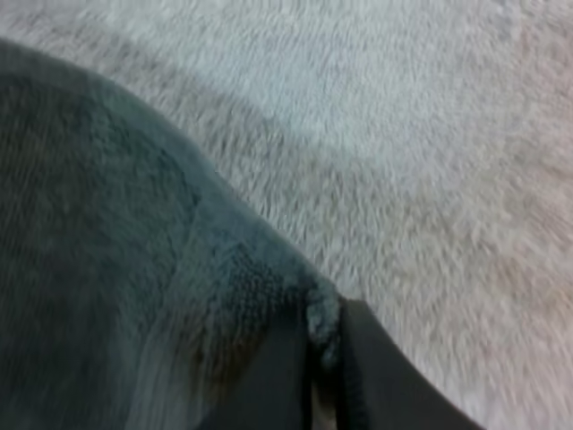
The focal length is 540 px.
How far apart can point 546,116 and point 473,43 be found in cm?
3.6

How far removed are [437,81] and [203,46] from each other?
0.284 ft

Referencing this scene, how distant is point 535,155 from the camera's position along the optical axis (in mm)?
192

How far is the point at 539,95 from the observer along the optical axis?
193 millimetres

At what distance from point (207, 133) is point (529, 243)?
0.122m

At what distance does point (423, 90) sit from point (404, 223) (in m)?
0.048

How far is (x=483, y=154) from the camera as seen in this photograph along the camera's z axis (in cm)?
19.4

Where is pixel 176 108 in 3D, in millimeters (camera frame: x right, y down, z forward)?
(-43, -43, 204)

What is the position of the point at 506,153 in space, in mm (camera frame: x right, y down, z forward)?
(75, -25, 193)

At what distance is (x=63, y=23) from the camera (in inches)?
8.28

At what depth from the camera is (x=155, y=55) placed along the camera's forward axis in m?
0.206

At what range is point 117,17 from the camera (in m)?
0.208

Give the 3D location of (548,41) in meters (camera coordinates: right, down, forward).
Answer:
(0.090, -0.064, 0.194)

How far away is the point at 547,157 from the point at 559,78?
1.11 inches

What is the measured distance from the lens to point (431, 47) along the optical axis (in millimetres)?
197

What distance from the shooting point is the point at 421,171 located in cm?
19.5

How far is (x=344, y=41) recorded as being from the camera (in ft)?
0.655
